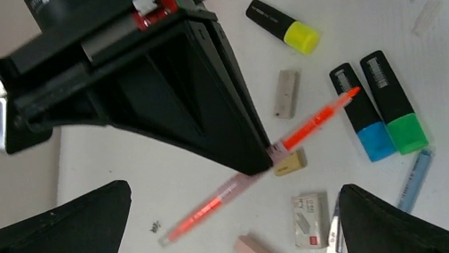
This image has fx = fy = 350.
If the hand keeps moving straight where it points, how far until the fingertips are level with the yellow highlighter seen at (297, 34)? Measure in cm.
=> 26.1
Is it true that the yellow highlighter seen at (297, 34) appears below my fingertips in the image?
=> no
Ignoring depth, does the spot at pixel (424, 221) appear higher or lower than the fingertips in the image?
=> lower
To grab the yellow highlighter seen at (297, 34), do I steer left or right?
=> right
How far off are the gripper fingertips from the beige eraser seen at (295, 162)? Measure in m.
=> 0.236
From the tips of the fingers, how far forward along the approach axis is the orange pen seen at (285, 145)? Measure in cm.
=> 3.2
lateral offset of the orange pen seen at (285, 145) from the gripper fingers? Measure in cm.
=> 2.6 right
